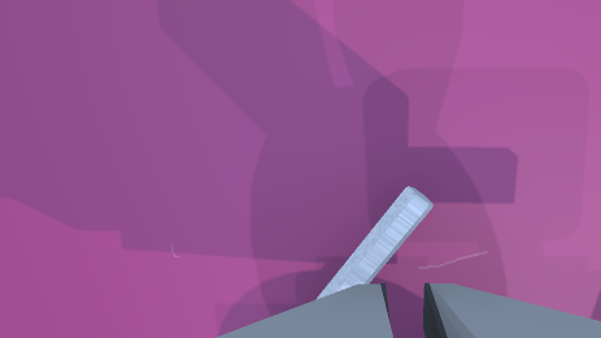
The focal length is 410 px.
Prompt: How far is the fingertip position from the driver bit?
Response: 0.7 in.

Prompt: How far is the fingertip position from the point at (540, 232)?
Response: 1.7 in.

